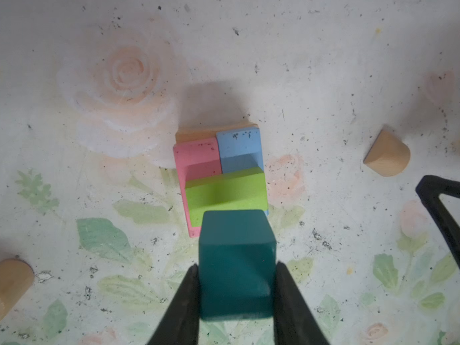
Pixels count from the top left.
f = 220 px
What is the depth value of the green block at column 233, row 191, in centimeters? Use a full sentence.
The distance from the camera to the green block at column 233, row 191 is 13.8 cm.
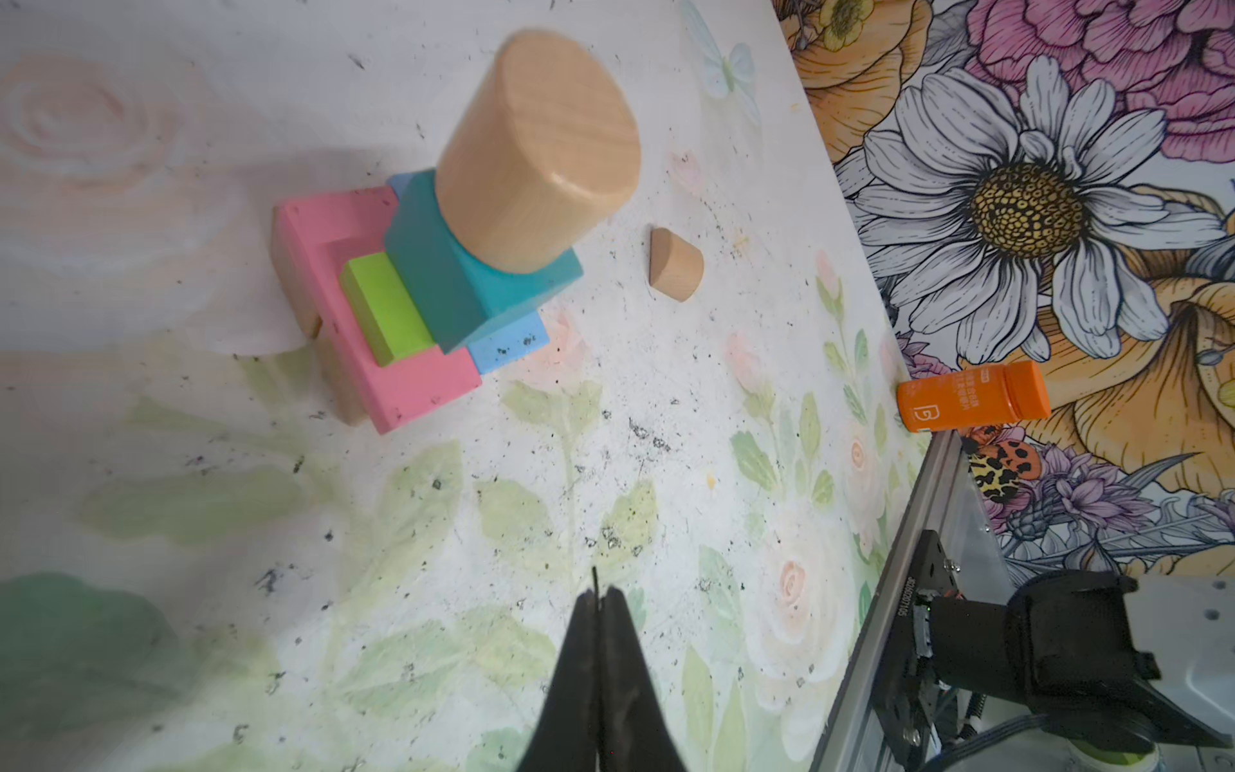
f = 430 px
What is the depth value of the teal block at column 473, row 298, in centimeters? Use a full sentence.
The distance from the camera to the teal block at column 473, row 298 is 8.9 cm.
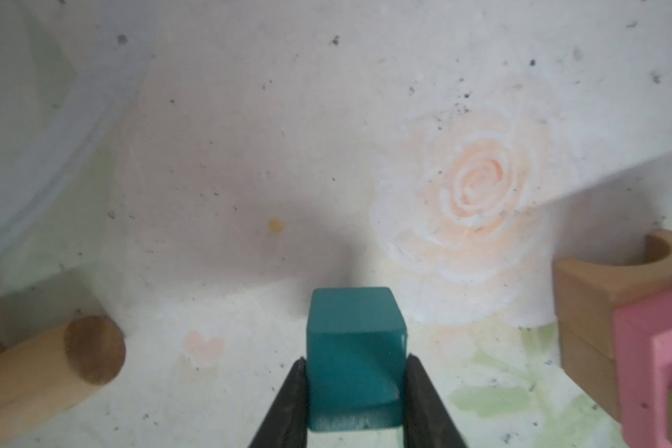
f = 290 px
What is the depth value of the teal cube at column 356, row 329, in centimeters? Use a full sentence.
The distance from the camera to the teal cube at column 356, row 329 is 8.3 cm.
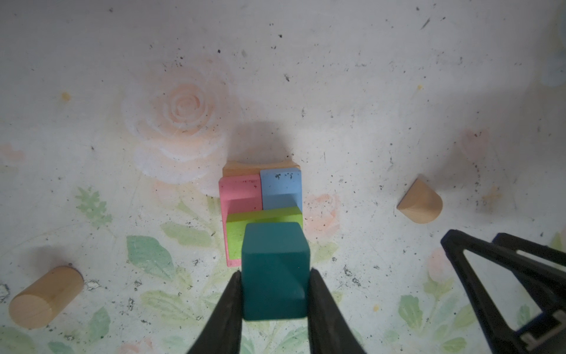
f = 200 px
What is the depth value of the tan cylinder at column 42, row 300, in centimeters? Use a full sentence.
The distance from the camera to the tan cylinder at column 42, row 300 is 14.7 cm.
